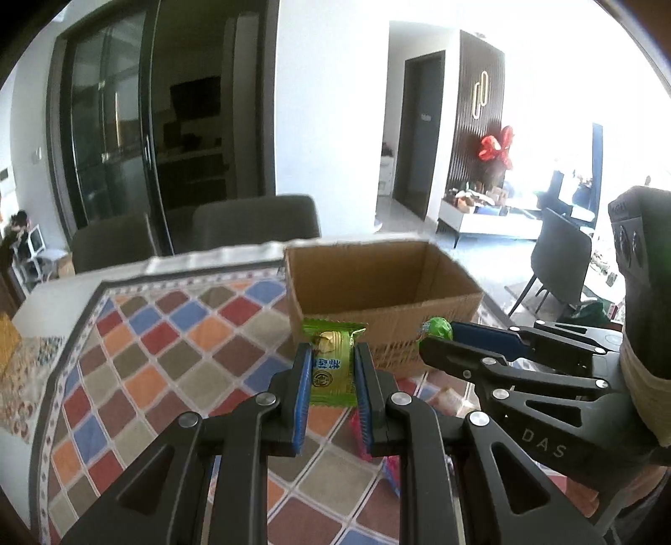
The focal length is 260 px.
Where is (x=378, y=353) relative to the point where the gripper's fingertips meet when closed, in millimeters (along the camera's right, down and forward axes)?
(55, 46, 163)

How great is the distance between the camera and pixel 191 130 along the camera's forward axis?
8.139ft

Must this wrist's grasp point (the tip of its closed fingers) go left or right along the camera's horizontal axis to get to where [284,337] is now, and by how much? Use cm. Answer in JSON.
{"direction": "left", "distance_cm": 7.9}

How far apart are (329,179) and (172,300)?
3.714ft

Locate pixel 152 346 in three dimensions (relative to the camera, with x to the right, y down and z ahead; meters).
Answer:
(-0.322, 0.109, 0.372)

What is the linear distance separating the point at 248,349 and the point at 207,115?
333.7cm

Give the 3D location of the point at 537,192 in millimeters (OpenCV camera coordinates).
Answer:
(2830, -1288, 2554)

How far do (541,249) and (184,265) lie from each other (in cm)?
166.3

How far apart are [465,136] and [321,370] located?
278.2 cm

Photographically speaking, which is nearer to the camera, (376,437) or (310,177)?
(376,437)

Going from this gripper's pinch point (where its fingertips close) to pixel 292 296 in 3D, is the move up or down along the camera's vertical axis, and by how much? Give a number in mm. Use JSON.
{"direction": "up", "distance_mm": 23}

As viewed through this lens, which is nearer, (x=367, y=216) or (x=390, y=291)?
(x=390, y=291)

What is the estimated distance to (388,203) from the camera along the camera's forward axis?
3331 mm

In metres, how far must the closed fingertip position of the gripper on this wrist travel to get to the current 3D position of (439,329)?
0.069

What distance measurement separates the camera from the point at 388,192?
3544 mm

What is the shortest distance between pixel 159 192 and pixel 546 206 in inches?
167.21

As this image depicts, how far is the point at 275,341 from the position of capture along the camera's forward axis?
0.408 m

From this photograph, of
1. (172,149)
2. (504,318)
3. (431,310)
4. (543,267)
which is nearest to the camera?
(431,310)

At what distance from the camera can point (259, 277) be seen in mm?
557

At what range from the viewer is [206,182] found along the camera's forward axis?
274.8cm

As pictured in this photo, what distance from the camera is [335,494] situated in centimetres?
22.1

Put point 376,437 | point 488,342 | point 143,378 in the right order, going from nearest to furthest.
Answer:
point 376,437
point 488,342
point 143,378

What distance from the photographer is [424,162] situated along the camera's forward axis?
2.847 m

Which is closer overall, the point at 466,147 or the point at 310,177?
the point at 310,177

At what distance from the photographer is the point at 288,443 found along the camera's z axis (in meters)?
0.064

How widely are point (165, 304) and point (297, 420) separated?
520 mm

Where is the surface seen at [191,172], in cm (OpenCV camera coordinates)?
(-173.5, -139.9, 262.4)
